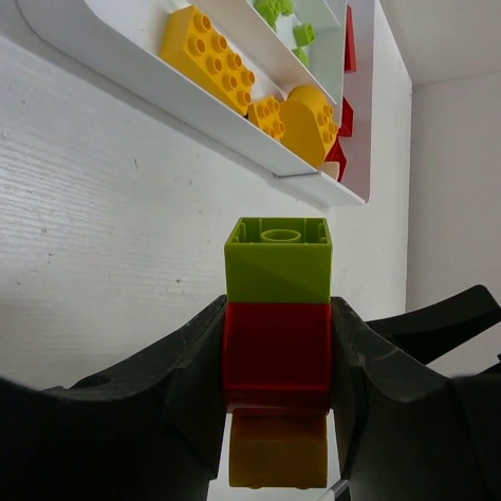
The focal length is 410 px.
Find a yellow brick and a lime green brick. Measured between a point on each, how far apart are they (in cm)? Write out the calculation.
Yellow brick: pixel (193, 48), depth ≈ 22.8 cm
Lime green brick: pixel (278, 258), depth ≈ 12.2 cm
Offset in the image plane ≈ 12.9 cm
Depth offset = 22.8 - 12.2 = 10.6 cm
Distance = √(offset in the image plane² + depth offset²) = √(12.9² + 10.6²) = 16.7 cm
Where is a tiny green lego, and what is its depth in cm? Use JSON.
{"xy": [304, 34], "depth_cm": 37.5}
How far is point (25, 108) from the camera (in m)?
0.17
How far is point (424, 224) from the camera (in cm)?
86.4
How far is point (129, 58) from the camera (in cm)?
18.8
